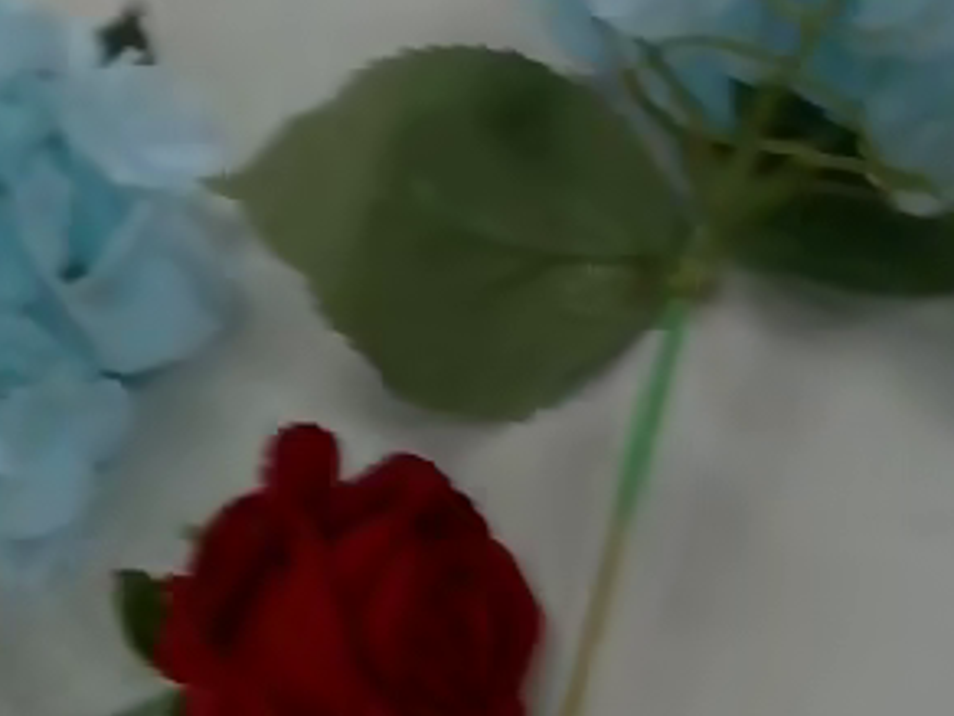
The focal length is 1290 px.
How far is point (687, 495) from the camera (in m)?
0.267
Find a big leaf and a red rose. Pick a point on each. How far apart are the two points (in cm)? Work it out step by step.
Big leaf: at (478, 233), depth ~ 29.1 cm
Red rose: at (328, 671), depth ~ 21.9 cm
Offset in the image plane ~ 9.3 cm
Depth offset = 29.1 - 21.9 = 7.2 cm
Total distance = sqrt(offset in the image plane**2 + depth offset**2) = sqrt(9.3**2 + 7.2**2) = 11.8 cm
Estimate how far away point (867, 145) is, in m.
0.233
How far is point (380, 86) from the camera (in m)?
0.277
